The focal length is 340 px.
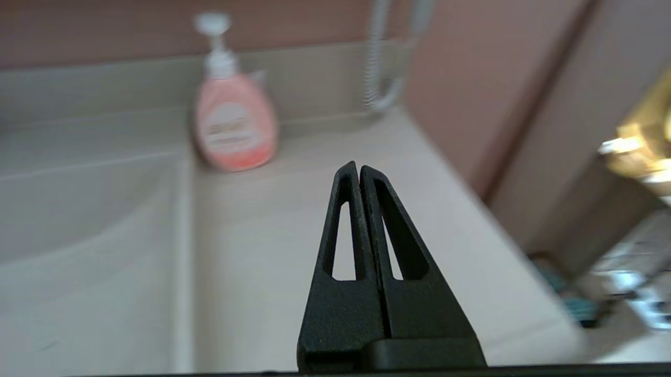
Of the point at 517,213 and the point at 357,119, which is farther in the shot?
the point at 517,213

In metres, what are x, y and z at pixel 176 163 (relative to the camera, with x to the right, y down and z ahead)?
(-0.209, -0.035, 0.436)

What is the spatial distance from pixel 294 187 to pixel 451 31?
40.4 centimetres

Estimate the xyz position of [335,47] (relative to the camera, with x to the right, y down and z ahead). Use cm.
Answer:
(-0.3, -22.4, 52.5)

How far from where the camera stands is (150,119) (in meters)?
0.493

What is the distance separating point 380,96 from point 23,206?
0.520 meters

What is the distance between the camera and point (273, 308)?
1.188ft

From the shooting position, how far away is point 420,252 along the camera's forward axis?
89 millimetres

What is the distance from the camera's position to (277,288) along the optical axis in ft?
1.241

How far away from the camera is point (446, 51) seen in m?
0.624

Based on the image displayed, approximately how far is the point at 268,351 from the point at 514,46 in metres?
0.697

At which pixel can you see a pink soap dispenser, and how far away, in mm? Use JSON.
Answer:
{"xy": [234, 120], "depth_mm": 438}

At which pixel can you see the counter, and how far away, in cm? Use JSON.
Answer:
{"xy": [293, 236], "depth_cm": 42.6}

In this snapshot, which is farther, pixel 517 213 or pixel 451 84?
pixel 517 213

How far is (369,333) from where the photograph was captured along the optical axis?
0.070 meters

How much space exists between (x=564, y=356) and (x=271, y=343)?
0.291m

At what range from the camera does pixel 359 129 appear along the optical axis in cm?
58.1

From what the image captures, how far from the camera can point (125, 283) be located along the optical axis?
40.8 cm
